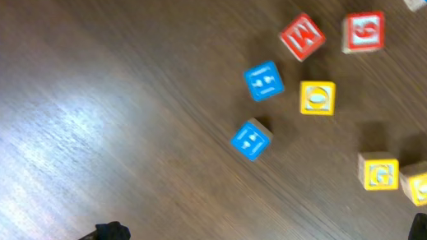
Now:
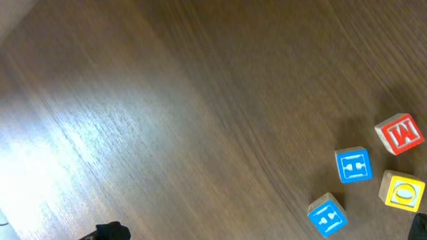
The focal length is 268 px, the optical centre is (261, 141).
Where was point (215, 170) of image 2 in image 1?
[138, 121]
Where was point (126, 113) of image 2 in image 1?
[34, 83]
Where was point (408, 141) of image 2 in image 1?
[310, 43]
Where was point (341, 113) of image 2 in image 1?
[247, 32]
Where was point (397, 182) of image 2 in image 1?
[308, 88]
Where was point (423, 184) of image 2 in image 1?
[333, 84]
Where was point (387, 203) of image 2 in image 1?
[302, 112]
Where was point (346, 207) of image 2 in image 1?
[273, 129]
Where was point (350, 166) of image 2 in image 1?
[259, 82]
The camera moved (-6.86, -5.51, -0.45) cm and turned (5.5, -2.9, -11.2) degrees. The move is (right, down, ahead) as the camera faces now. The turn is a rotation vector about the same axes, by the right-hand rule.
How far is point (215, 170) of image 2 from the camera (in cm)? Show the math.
Same point in image 1: (138, 121)
Lens distortion: small
Without the rotation = (138, 121) rotated by (-5.5, 2.9, 11.2) degrees = (158, 125)
Disparity in x = 158 − 215 = -57 px
Pixels from centre = 158 − 261 = -103 px
Depth = (focal length × move right − pixels from centre × move ahead) ÷ disparity = (268 × (-6.86) − (-103) × (-0.45)) ÷ (-57) = (-1838.48 − 46.35) ÷ (-57) = -1884.83 ÷ (-57) = 33.1 cm
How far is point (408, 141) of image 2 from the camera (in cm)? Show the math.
Same point in image 1: (310, 43)
Lens distortion: small
Without the rotation = (310, 43) rotated by (-5.5, 2.9, 11.2) degrees = (338, 82)
Disparity in x = 338 − 408 = -70 px
Pixels from centre = 338 − 261 = 77 px
Depth = (focal length × move right − pixels from centre × move ahead) ÷ disparity = (268 × (-6.86) − 77 × (-0.45)) ÷ (-70) = (-1838.48 − (-34.65)) ÷ (-70) = -1803.83 ÷ (-70) = 25.8 cm
